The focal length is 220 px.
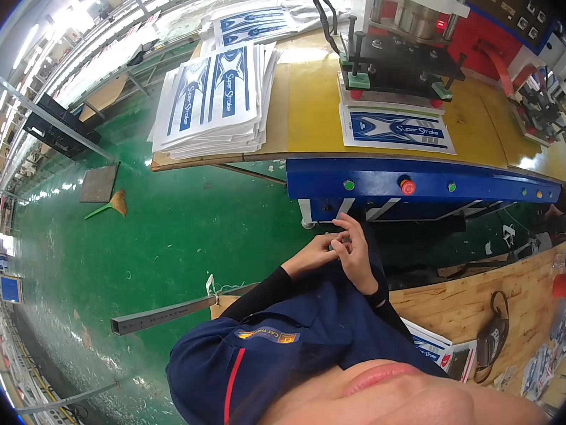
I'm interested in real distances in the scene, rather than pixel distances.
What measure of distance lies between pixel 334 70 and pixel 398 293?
75.0cm

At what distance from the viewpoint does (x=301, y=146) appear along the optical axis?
1.632ft

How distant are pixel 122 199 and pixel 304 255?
2113 mm

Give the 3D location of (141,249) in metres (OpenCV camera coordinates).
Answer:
(-1.265, 0.323, 1.618)

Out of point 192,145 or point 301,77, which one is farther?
point 301,77

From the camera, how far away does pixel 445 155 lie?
441mm

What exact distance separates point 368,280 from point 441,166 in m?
0.38

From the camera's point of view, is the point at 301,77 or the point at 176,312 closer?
the point at 176,312

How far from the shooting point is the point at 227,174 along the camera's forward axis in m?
1.66

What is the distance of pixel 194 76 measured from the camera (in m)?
0.47

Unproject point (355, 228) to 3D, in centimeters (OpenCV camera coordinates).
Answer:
(14.3, 3.2, 41.6)

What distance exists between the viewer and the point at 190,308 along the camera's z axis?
531 millimetres

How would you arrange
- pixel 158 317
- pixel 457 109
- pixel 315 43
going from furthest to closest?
pixel 315 43, pixel 457 109, pixel 158 317

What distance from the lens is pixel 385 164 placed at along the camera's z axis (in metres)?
0.48

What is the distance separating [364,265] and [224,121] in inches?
15.84

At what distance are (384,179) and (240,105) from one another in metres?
0.38

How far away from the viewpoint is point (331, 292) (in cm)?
40.4

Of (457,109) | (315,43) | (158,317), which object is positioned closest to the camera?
(158,317)

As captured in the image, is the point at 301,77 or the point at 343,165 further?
the point at 301,77

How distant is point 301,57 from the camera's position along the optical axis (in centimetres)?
79.4

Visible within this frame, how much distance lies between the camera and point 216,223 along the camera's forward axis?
1.56 m

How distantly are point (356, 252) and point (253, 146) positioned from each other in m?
0.32

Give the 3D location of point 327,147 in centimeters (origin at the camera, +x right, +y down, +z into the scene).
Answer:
(10.2, -15.1, 48.6)
